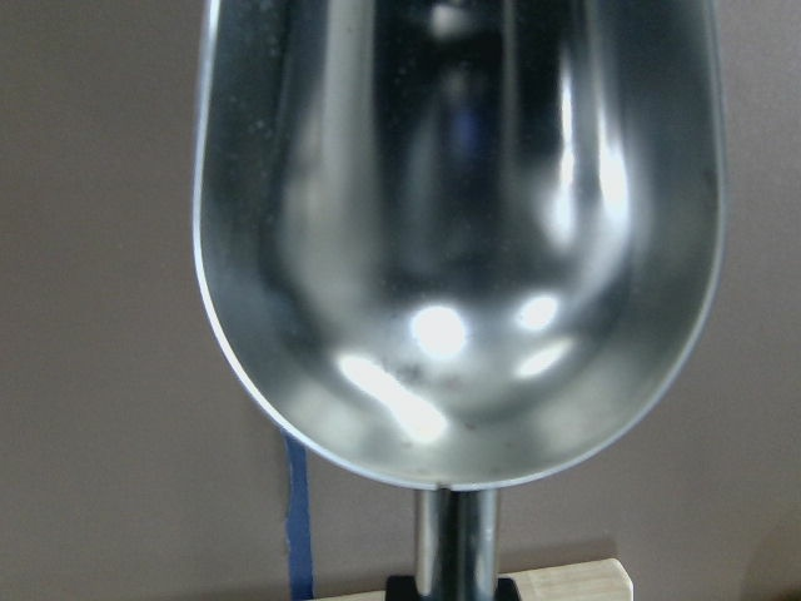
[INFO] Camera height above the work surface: 20.9 centimetres.
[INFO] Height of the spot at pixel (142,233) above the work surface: 0.0 centimetres.
